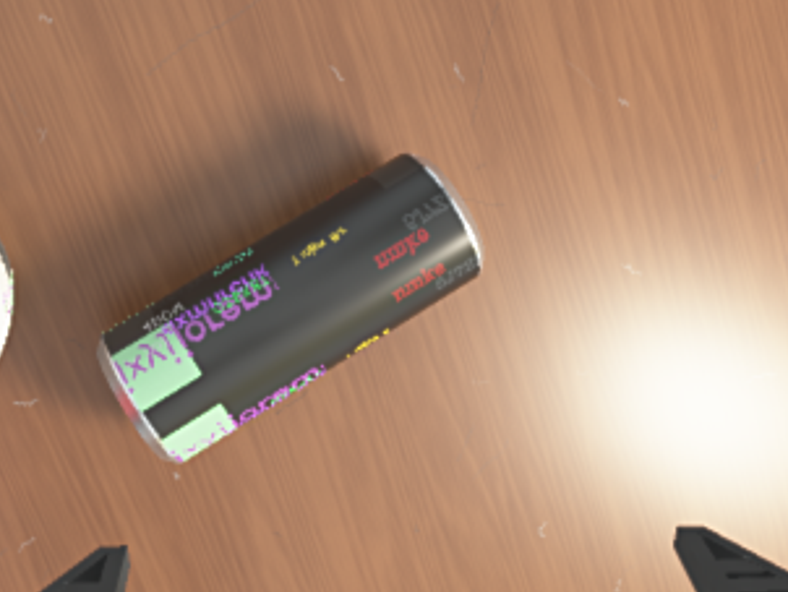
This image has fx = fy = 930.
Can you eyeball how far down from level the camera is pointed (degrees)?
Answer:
70
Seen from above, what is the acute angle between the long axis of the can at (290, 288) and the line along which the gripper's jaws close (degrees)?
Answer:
28
